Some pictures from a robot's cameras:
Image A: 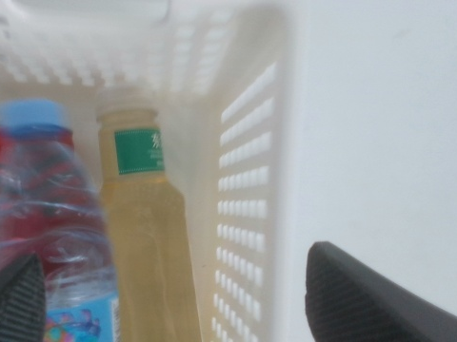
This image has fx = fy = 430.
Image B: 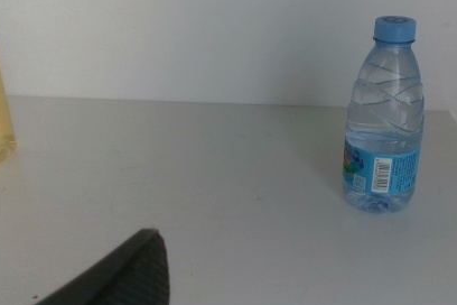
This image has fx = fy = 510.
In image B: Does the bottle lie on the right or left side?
right
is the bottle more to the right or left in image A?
left
